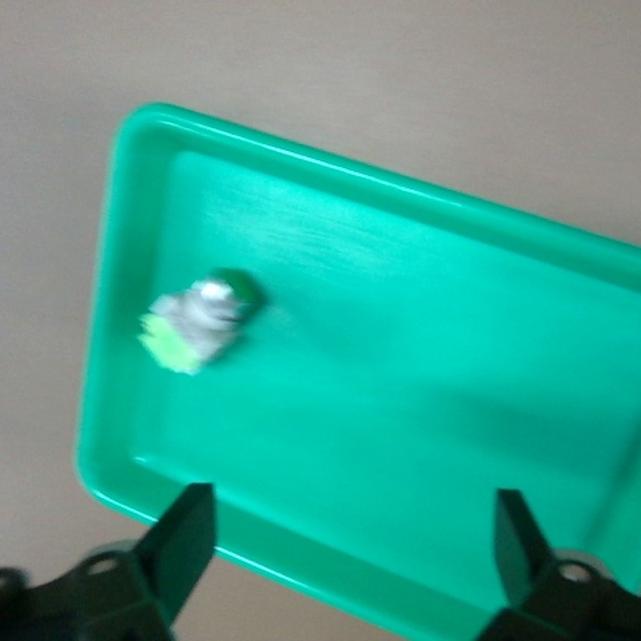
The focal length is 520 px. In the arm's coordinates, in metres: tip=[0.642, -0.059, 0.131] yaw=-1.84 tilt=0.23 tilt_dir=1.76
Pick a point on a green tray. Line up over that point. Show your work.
Green tray: at (398, 401)
Spot straight below the gripper: (417, 391)
Gap right in the picture ~ -0.012 m
Gap up in the picture ~ -0.006 m
Picture right, in the arm's axes = (cos(yaw), sin(yaw)) = (cos(-1.84), sin(-1.84)) = (-0.266, -0.964)
Picture up, in the arm's axes = (-sin(yaw), cos(yaw)) = (0.964, -0.266)
Move = gap right * picture right + gap up * picture up = -0.012 * (-0.266, -0.964) + (-0.006) * (0.964, -0.266) = (-0.003, 0.013) m
Target = tip + move = (0.642, -0.059) + (-0.003, 0.013) = (0.639, -0.046) m
Distance to move = sqrt((-0.003)**2 + 0.013**2) = 0.013 m
Lined up already (within 0.02 m)? 0.013 < 0.02, so yes
